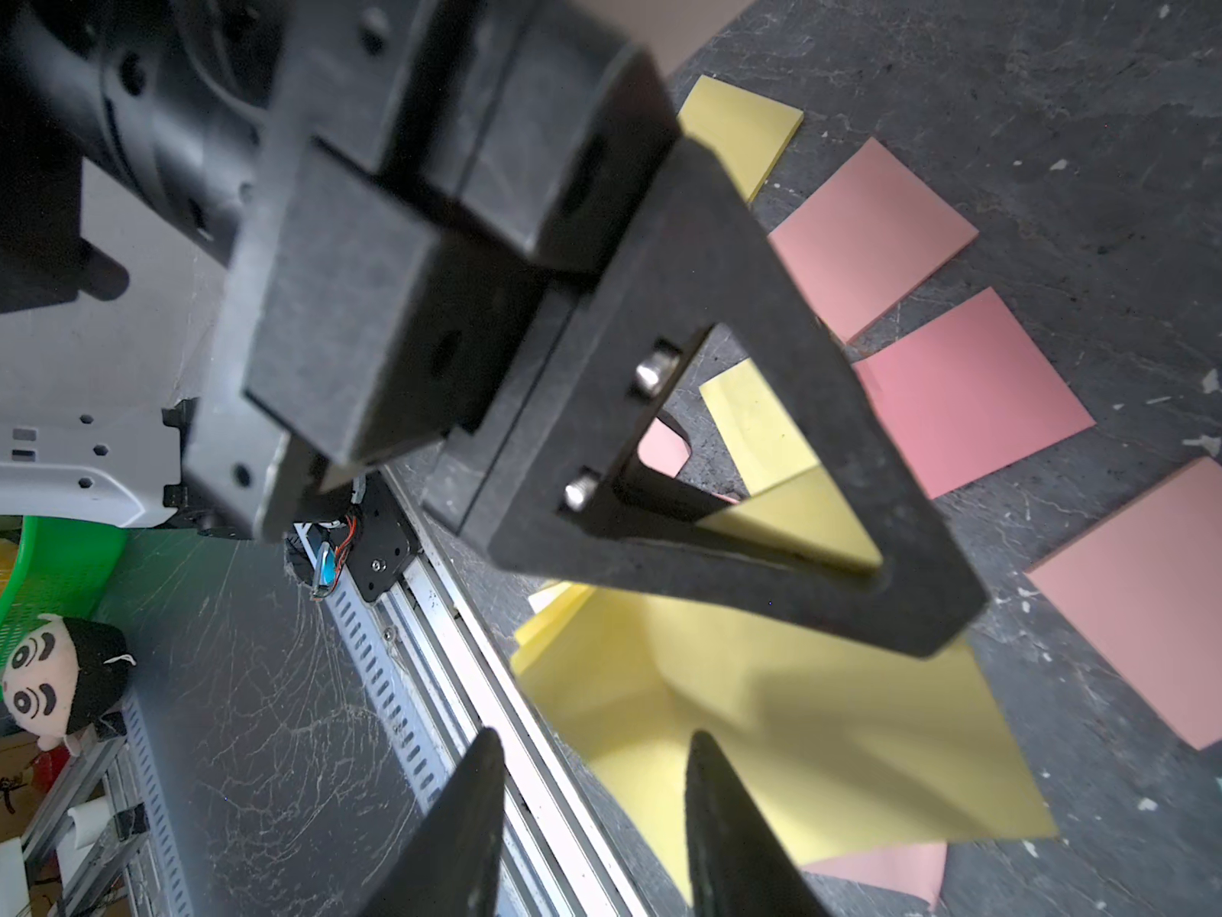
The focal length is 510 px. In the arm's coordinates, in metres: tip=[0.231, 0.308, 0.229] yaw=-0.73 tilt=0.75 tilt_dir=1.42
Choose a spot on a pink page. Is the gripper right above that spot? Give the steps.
Pink page: at (1194, 587)
Going straight down, the gripper lands at: (622, 737)
Offset right in the picture ~ 0.164 m
Offset up in the picture ~ 0.021 m
Picture right, in the arm's axes = (cos(yaw), sin(yaw)) = (cos(-0.73), sin(-0.73)) = (0.745, -0.667)
Picture up, in the arm's axes = (-sin(yaw), cos(yaw)) = (0.667, 0.745)
Move = offset right * picture right + offset up * picture up = 0.164 * (0.745, -0.667) + 0.021 * (0.667, 0.745) = (0.136, -0.094) m
Target = tip + move = (0.231, 0.308) + (0.136, -0.094) = (0.367, 0.214) m
Length of the move = sqrt(0.136**2 + (-0.094)**2) = 0.165 m
Lined up (within 0.02 m)? 0.165 >= 0.02, so no
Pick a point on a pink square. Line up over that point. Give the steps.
Pink square: at (974, 403)
Going straight down, the gripper lands at: (622, 737)
Offset right in the picture ~ 0.098 m
Offset up in the picture ~ 0.101 m
Picture right, in the arm's axes = (cos(yaw), sin(yaw)) = (cos(-0.73), sin(-0.73)) = (0.745, -0.667)
Picture up, in the arm's axes = (-sin(yaw), cos(yaw)) = (0.667, 0.745)
Move = offset right * picture right + offset up * picture up = 0.098 * (0.745, -0.667) + 0.101 * (0.667, 0.745) = (0.140, 0.010) m
Target = tip + move = (0.231, 0.308) + (0.140, 0.010) = (0.371, 0.318) m
Length of the move = sqrt(0.140**2 + 0.010**2) = 0.140 m
Lined up before the move (within 0.02 m)? 0.140 >= 0.02, so no
